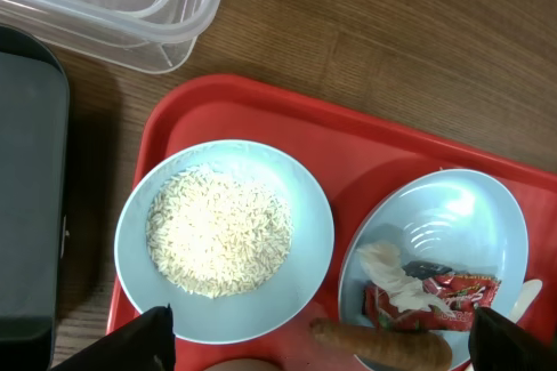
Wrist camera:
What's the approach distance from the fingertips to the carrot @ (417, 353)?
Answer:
Around 13.1 cm to go.
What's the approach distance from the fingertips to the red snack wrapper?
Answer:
Around 18.2 cm to go.
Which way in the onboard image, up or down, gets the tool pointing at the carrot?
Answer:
In the picture, down.
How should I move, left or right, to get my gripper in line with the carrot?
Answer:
Should be right.
